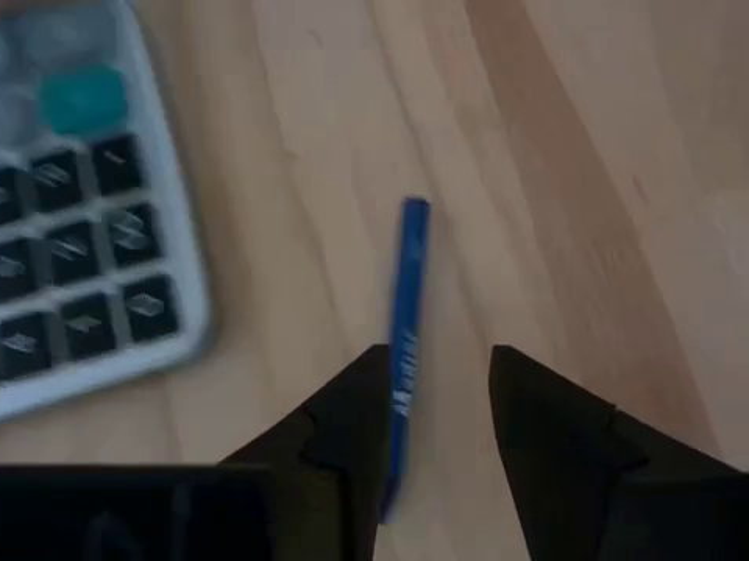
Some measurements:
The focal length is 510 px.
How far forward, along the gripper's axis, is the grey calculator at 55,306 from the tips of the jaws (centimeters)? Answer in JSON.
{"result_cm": 3.0}
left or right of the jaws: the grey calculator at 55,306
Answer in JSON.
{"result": "left"}
